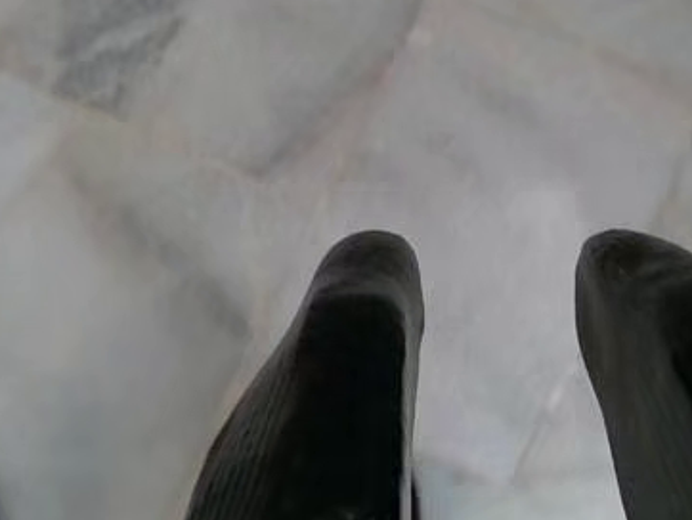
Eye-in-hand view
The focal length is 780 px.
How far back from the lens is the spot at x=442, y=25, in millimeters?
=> It's roughly 722 millimeters from the lens.
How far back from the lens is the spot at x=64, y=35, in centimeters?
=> Roughly 76.7 centimeters from the viewpoint.
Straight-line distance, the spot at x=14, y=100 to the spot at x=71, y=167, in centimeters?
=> They're about 9.8 centimeters apart.
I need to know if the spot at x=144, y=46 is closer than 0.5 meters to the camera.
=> Nope
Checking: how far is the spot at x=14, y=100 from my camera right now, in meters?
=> Depth: 0.756 meters.
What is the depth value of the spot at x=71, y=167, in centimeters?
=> 73.0 centimeters from the camera.
